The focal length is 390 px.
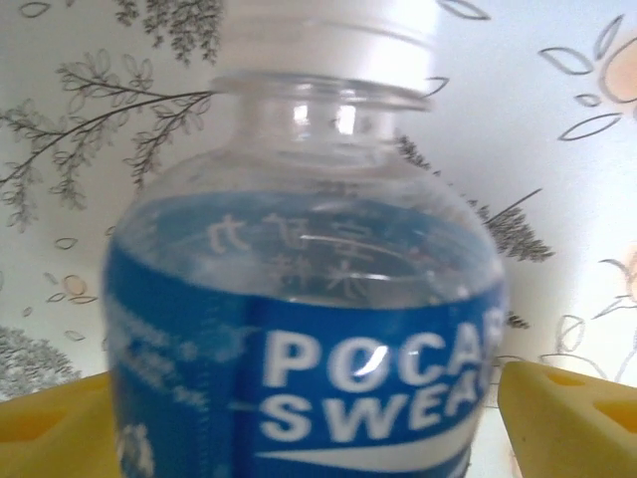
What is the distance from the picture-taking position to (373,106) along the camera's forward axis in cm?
8.8

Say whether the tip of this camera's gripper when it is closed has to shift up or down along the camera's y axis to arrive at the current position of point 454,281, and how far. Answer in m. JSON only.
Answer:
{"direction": "up", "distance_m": 0.025}

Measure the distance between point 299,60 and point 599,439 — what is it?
0.092 m

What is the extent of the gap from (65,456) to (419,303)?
0.223 ft

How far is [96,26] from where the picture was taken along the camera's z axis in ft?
0.312

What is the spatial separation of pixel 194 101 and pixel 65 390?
7.0 cm

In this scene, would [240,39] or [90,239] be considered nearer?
[240,39]

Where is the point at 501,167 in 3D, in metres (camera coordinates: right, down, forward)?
(0.040, -0.016, 0.087)

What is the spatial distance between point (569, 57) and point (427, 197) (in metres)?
0.039

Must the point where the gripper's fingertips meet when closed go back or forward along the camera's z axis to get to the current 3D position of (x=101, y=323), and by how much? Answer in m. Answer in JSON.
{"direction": "forward", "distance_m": 0.031}

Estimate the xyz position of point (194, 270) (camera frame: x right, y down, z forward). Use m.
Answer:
(-0.027, 0.006, 0.081)

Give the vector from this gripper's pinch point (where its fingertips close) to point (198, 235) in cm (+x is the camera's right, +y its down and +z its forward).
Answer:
(-2.9, -3.5, -0.7)

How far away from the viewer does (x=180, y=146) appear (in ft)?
0.330

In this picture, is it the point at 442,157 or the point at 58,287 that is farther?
the point at 58,287

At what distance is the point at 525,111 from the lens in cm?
8.2

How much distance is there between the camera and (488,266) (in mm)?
92

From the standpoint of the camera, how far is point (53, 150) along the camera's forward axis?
108 mm

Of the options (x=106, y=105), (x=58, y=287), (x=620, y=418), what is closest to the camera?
(x=620, y=418)

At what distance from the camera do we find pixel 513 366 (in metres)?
0.086

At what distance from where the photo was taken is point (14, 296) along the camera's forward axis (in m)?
0.129

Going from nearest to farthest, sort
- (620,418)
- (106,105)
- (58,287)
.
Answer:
(620,418) < (106,105) < (58,287)

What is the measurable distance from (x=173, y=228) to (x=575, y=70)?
0.305 feet

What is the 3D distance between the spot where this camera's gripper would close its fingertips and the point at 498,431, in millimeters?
54

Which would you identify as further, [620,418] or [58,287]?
[58,287]

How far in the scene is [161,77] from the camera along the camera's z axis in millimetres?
96

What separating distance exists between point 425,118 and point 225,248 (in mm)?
53

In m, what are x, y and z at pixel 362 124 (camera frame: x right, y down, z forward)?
(0.009, -0.027, 0.090)
